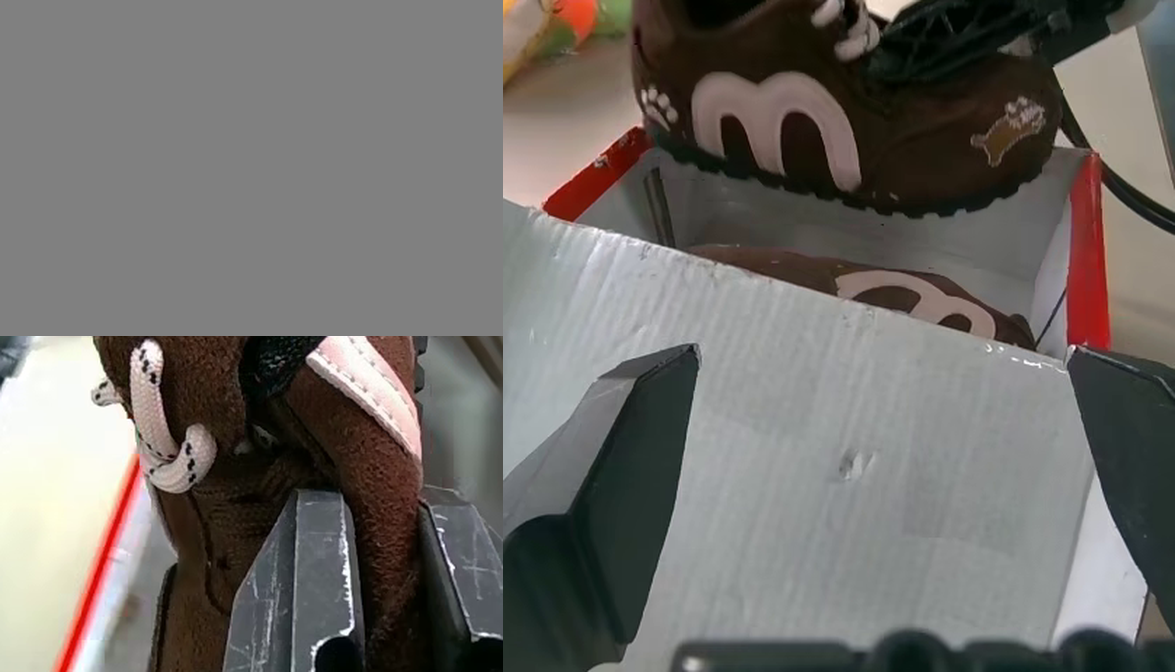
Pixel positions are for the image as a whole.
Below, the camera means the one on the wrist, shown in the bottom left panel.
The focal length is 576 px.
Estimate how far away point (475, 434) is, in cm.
20.4
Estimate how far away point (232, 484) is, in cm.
10.0
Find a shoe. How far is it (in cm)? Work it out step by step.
Location: (250, 348)
Edge pixels: (146, 475), (421, 473)
Span in the image = √((421 - 146)² + (475 - 473)²) = 275 px
Physical span ≈ 4.7 cm
Distance from the camera = focal length · physical span / span in the image = 576 · 4.7 / 275 = 9.8 cm
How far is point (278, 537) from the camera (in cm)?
8.1
